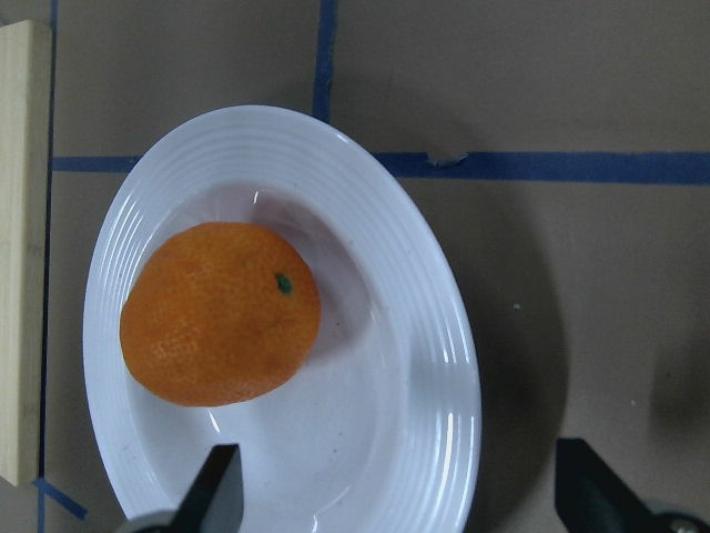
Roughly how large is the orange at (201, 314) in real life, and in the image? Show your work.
True size ≈ 7.4 cm
Edge pixels: (121, 314), (320, 314)
Size in the image = 320 - 121 = 199 px
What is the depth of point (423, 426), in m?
0.17
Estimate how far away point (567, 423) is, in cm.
17.5
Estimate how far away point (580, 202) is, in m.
0.17
